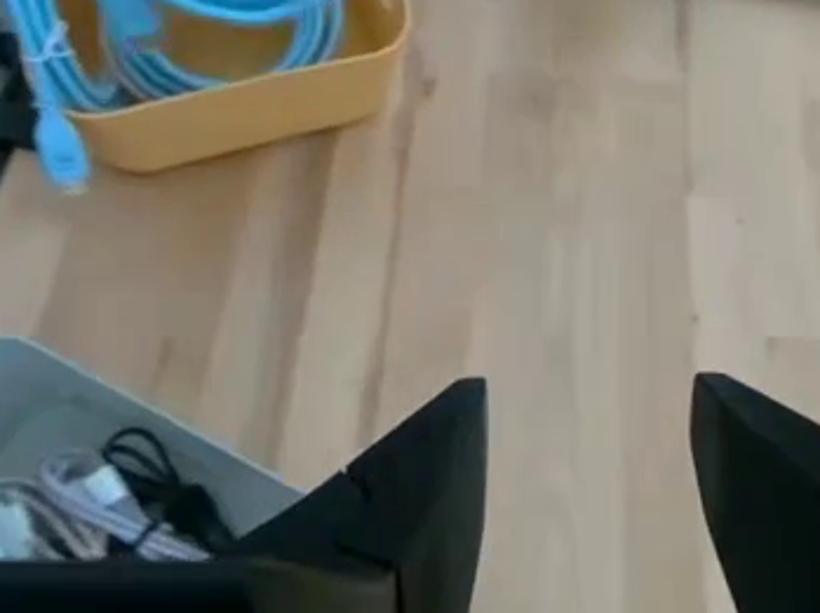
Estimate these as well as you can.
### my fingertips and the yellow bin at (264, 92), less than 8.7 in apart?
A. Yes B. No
B.

